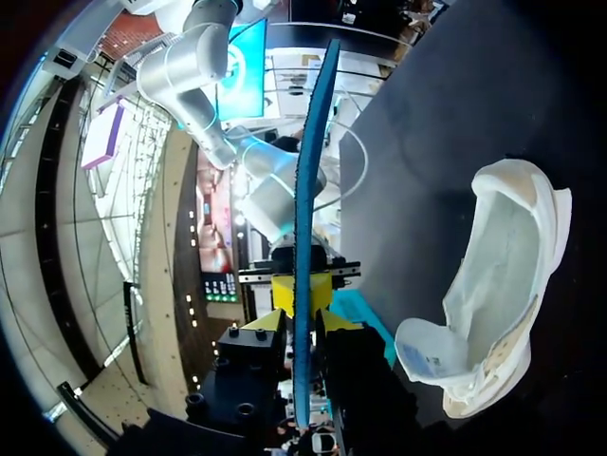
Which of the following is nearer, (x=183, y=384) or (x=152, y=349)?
(x=152, y=349)

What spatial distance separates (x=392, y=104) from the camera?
37.5cm

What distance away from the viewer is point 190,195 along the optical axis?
19.345 feet

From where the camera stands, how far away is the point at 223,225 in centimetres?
622.8

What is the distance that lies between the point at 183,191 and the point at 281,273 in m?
6.643

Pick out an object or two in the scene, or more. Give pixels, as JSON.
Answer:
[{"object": "insole", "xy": [302, 190]}]

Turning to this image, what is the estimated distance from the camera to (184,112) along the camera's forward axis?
32.0cm

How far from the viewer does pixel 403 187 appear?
38.8 centimetres

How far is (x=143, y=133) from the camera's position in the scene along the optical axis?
3.656m

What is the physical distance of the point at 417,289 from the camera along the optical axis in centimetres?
33.1

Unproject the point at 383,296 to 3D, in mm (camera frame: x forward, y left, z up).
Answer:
(487, -219, -171)

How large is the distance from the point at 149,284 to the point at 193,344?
2667 mm

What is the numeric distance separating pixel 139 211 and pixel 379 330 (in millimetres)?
6361

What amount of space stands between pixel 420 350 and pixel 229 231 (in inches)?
260.98

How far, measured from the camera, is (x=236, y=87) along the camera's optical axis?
3.396 feet

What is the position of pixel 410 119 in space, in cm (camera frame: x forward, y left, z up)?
(31.8, -22.2, 23.2)

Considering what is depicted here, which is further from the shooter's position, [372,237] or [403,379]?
[372,237]

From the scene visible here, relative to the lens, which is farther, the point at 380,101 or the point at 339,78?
the point at 339,78
